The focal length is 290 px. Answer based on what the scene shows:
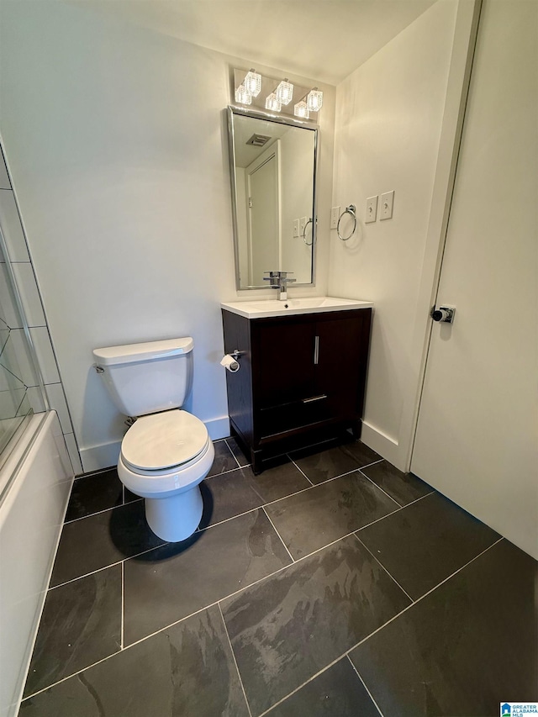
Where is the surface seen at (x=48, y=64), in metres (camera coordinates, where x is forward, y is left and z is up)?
(1.17, 0.90, 1.20)

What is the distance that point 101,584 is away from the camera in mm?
1052

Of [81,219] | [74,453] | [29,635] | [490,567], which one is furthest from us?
[74,453]

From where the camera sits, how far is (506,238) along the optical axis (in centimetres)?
103

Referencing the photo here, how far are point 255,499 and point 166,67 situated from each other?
2.10m

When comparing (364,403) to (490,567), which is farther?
(364,403)

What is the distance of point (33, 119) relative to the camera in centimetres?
119

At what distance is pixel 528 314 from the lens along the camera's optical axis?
101 centimetres

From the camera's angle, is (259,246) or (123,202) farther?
(259,246)

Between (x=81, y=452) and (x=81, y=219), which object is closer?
(x=81, y=219)

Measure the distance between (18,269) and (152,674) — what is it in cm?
160

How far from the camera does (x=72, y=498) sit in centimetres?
145

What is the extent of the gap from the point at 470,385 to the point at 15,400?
6.68 feet

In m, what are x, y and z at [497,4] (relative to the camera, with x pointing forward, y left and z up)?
(0.96, -0.76, 1.19)

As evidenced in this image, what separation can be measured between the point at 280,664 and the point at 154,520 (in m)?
0.68

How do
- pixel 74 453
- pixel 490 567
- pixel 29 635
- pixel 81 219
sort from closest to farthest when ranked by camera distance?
pixel 29 635
pixel 490 567
pixel 81 219
pixel 74 453

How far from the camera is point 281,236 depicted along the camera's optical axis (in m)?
1.78

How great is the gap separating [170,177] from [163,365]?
0.94 meters

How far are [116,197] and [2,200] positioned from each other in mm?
435

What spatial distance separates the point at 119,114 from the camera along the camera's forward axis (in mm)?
1301

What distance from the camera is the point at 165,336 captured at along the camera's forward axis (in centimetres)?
161

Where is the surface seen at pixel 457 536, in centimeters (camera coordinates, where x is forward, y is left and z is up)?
(120, -80, -75)

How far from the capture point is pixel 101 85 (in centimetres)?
125
